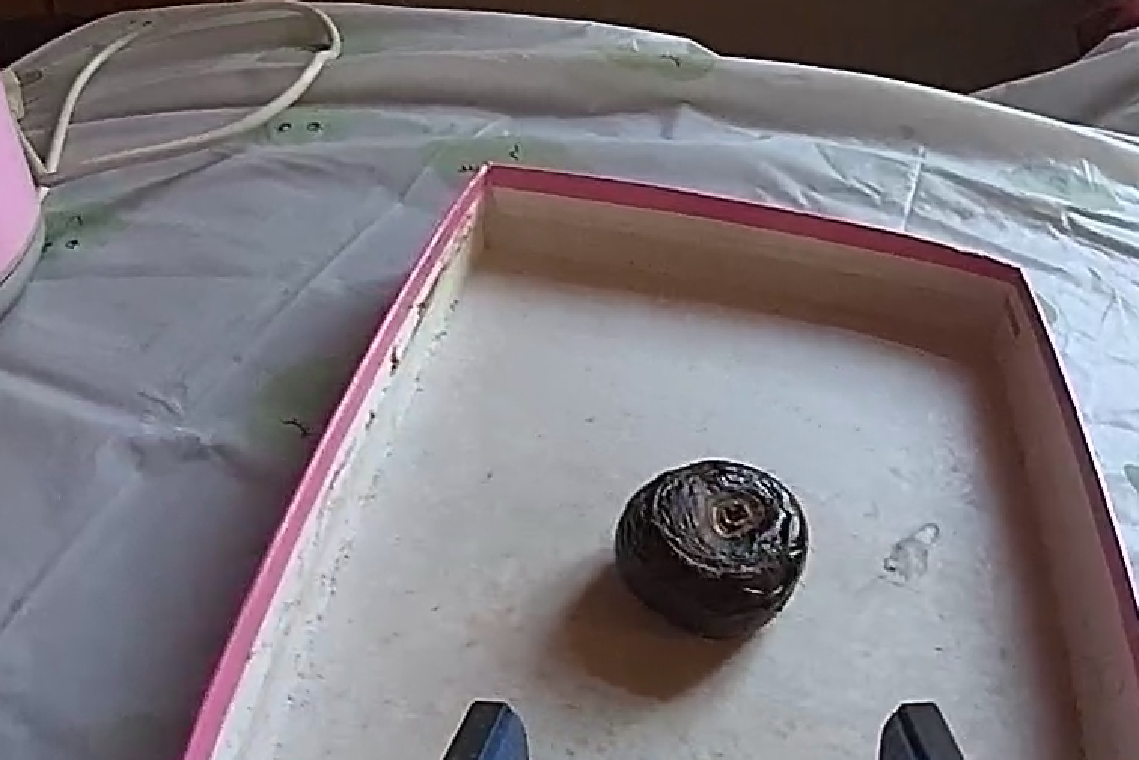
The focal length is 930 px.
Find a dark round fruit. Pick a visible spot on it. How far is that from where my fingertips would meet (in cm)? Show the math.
Where the fingertips would meet: pixel (700, 718), depth ≈ 13.1 cm
Dark round fruit: pixel (708, 543), depth ≈ 19.8 cm
Ahead = object depth - fingertip depth = 19.8 - 13.1 = 6.7 cm
Right of the fingertips ≈ 0.2 cm
Down from the fingertips ≈ -2.0 cm
Distance = sqrt(ahead^2 + right^2 + down^2) = sqrt(6.7^2 + 0.2^2 + (-2.0)^2) = 7.0 cm
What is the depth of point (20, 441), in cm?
22.1
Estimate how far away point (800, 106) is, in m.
0.402
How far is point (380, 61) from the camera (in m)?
0.386
